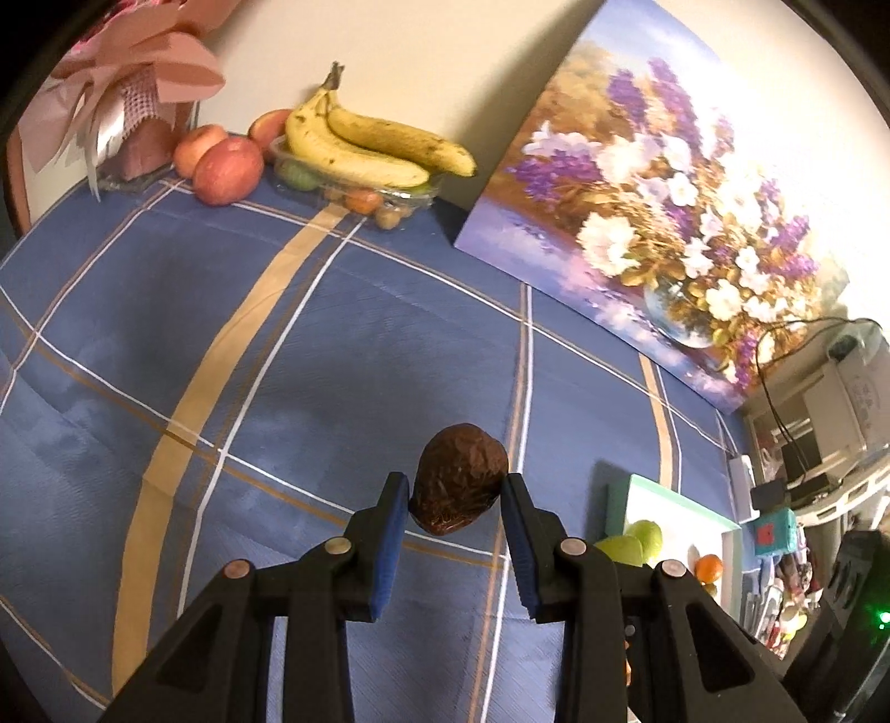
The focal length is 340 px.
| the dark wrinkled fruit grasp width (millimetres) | 31 |
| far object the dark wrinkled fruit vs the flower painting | flower painting |
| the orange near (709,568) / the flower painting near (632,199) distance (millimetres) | 422 |
